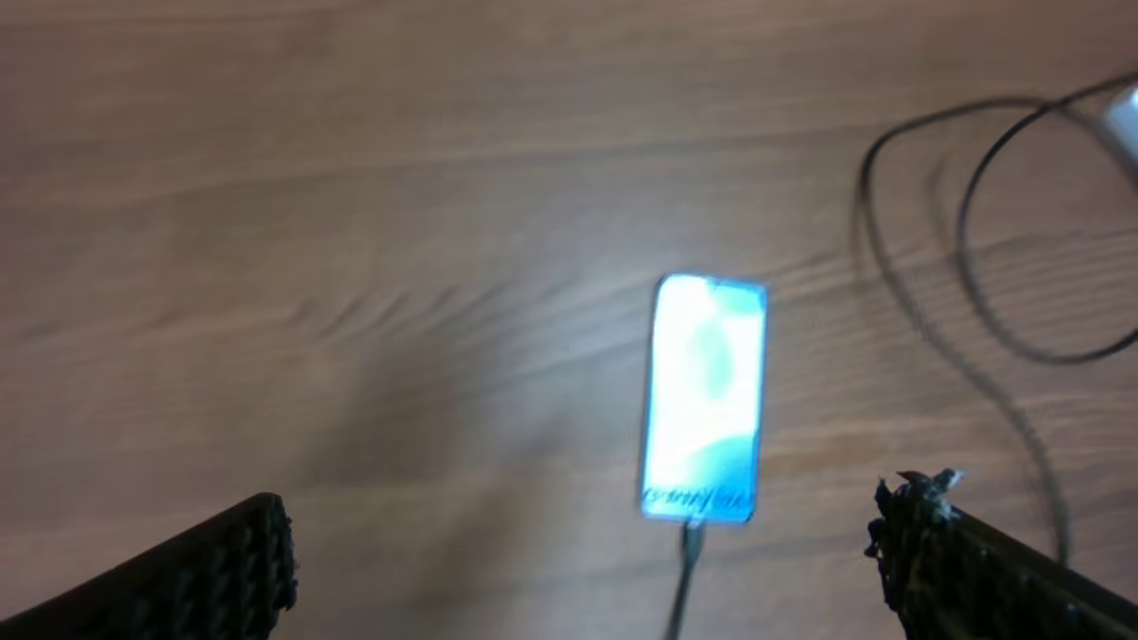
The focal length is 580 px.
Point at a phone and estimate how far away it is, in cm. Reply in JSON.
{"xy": [708, 319], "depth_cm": 39.0}
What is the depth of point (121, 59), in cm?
38.7
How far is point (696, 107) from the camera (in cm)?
42.0
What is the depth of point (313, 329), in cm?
37.4
